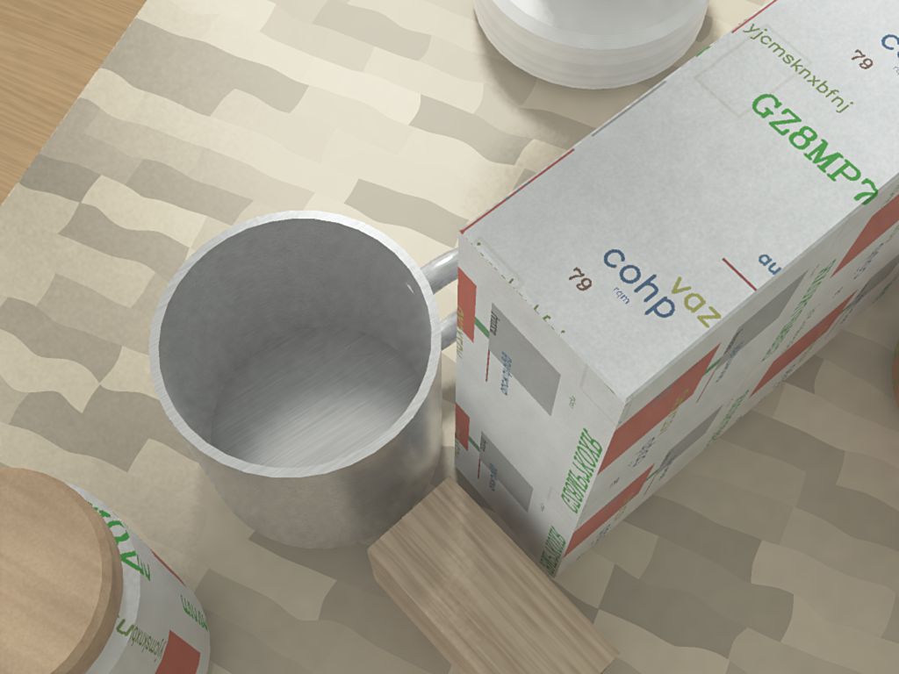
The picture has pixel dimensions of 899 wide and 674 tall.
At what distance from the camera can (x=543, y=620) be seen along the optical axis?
362mm

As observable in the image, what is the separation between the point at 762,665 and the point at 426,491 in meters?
0.134

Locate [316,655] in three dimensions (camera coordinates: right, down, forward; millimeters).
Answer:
(-47, 112, 404)

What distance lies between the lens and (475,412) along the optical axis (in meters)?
0.357

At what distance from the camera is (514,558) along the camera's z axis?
370 mm

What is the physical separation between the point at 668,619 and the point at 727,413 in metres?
0.077

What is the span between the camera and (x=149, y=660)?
1.070 ft

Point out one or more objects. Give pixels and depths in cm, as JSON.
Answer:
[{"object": "mug", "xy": [307, 373], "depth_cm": 44.2}]

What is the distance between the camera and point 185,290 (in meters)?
0.370

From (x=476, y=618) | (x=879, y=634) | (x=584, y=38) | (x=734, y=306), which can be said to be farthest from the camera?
(x=584, y=38)

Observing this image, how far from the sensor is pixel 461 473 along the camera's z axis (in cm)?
43.1

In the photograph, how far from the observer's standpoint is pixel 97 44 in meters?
1.643

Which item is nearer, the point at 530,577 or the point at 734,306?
the point at 734,306

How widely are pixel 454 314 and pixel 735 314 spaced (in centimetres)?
17.9

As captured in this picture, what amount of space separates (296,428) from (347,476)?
91 mm

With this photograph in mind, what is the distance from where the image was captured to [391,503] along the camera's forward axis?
0.398 metres

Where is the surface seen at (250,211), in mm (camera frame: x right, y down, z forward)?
(-83, -52, 476)

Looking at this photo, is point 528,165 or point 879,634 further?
point 528,165
